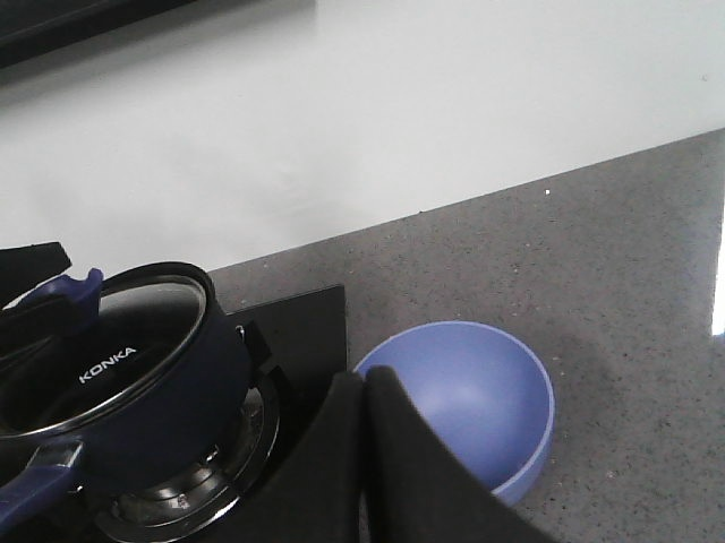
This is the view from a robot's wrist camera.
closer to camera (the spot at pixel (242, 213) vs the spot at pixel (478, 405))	the spot at pixel (478, 405)
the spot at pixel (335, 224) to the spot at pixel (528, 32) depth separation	121 mm
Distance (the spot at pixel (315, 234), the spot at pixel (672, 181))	405 mm
